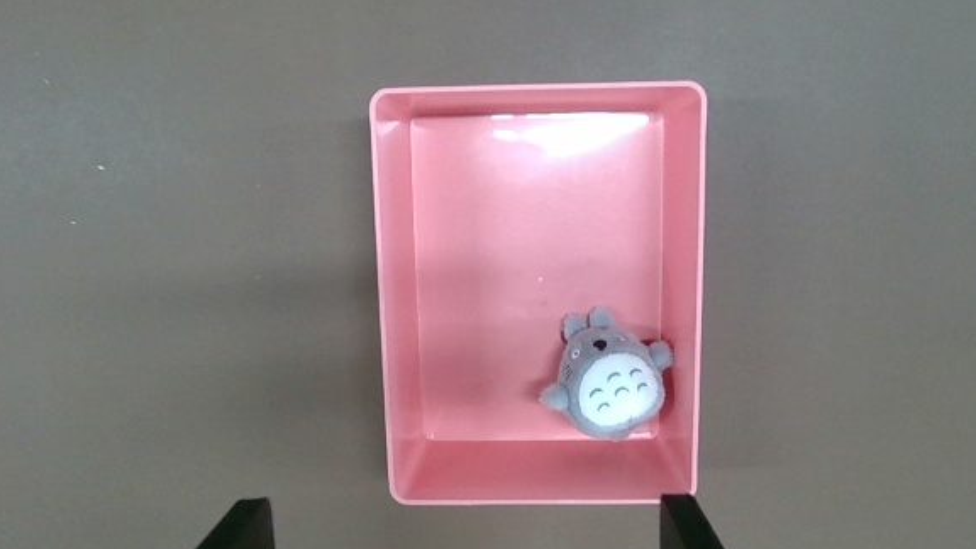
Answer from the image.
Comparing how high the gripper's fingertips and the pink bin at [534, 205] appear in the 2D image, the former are lower.
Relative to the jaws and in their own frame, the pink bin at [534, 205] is 36 mm right, 67 mm up and 421 mm forward.
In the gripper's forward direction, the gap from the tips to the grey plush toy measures 355 mm.
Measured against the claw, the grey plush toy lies right.
